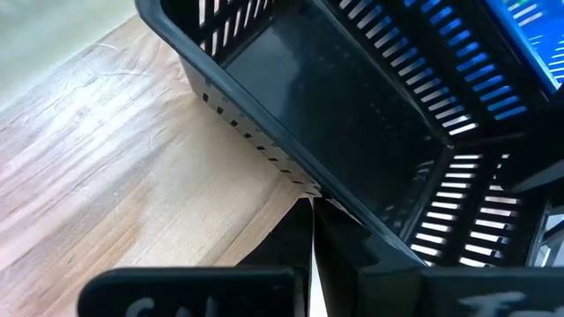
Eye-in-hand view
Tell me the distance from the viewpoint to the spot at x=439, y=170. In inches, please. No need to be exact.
It's roughly 7 inches from the lens.
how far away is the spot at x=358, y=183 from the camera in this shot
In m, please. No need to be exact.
Somewhere near 0.16 meters.
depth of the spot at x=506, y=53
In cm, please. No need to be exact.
It's about 13 centimeters away.
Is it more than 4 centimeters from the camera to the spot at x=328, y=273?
yes
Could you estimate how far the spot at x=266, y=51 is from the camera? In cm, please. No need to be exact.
14 centimeters or so.
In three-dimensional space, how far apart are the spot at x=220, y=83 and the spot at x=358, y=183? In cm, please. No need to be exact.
Around 11 centimeters, point to point.
